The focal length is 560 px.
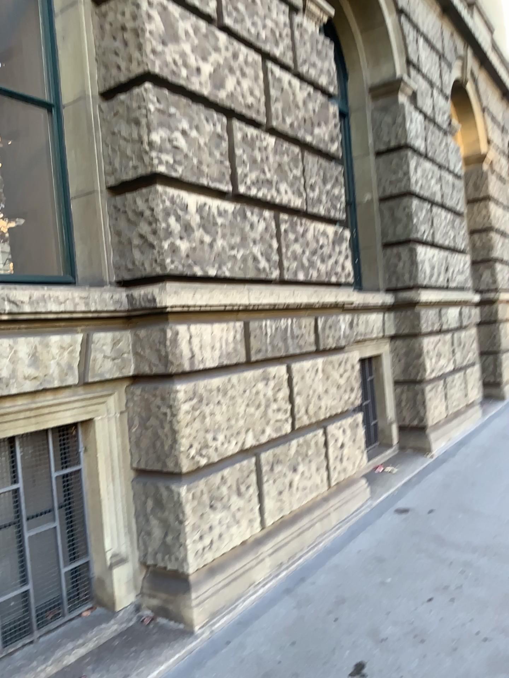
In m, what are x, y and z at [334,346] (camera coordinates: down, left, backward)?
(0.12, -0.62, -4.30)

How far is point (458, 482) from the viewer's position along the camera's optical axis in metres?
4.77

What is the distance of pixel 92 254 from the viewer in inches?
120

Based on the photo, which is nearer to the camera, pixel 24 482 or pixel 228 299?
pixel 24 482

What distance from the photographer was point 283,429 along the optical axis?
3637 mm

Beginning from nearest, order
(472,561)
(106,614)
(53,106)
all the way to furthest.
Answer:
(106,614), (53,106), (472,561)

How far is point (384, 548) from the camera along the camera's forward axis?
12.0ft

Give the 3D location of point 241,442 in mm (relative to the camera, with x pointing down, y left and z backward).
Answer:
(644, 70, -3266)

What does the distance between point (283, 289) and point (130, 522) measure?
172 cm

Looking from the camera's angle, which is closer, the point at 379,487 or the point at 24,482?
the point at 24,482

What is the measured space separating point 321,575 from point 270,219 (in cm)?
222

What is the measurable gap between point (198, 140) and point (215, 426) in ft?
5.23

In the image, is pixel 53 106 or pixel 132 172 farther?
pixel 53 106

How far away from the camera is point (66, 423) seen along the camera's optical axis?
2891 mm

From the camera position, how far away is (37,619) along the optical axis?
267 centimetres

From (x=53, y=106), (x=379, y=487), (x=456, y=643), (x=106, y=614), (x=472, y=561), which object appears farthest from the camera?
(x=379, y=487)

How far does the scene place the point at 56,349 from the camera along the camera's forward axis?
8.52 feet

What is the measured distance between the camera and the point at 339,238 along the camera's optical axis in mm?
4492

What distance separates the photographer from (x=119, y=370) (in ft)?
9.43

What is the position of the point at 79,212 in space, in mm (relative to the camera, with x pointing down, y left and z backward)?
(-658, 955, -3086)

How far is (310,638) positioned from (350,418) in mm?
1944

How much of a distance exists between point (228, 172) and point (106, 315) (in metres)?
1.17

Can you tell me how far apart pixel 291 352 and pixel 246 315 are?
560 mm
